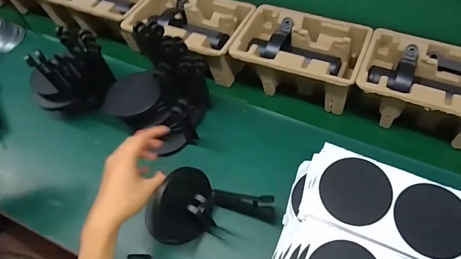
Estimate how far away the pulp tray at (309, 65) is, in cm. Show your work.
Edge pixels: (234, 37), (358, 73)
Actual size ≈ 24.2 cm
Size in the image = sqrt((358 - 234)^2 + (73 - 37)^2) = 129 px
Focal length ≈ 340 px
Depth = focal length * actual size / size in the image = 340 * 24.2 / 129 = 63.8 cm
